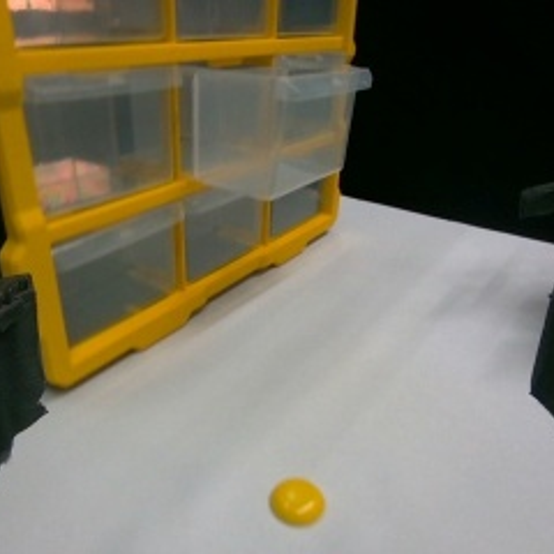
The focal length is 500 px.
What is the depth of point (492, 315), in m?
0.444
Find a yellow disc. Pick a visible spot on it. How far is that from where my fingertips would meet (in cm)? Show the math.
Where the fingertips would meet: pixel (282, 310), depth ≈ 11.4 cm
Yellow disc: pixel (296, 495), depth ≈ 26.9 cm
Ahead = object depth - fingertip depth = 26.9 - 11.4 = 15.5 cm
Right of the fingertips ≈ 2.1 cm
Down from the fingertips ≈ 11.0 cm
Straight-line distance = √(ahead² + right² + down²) = √(15.5² + 2.1² + 11.0²) = 19.1 cm
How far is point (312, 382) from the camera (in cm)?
36.2
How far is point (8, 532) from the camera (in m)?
0.253
